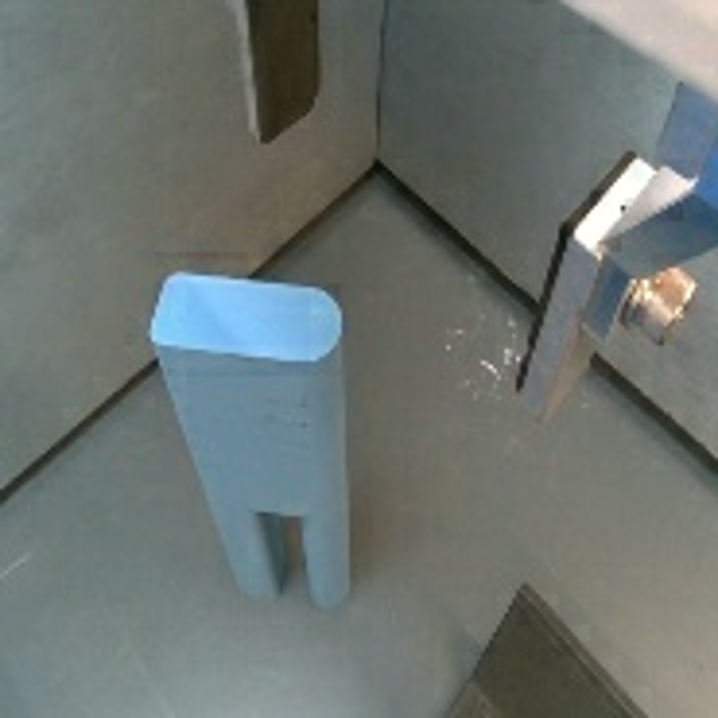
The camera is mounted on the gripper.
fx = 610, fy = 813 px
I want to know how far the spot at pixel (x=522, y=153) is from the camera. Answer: 0.362 m.
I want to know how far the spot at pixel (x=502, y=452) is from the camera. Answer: 0.322 m.
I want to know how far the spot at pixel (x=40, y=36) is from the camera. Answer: 0.303 m.
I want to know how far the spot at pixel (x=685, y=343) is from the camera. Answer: 0.316 m.
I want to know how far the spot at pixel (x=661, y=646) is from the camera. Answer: 0.277 m.
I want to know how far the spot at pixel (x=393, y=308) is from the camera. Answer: 0.366 m.
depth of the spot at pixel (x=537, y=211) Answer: 0.359 m, roughly.
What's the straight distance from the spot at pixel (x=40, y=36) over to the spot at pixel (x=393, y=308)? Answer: Approximately 0.216 m.
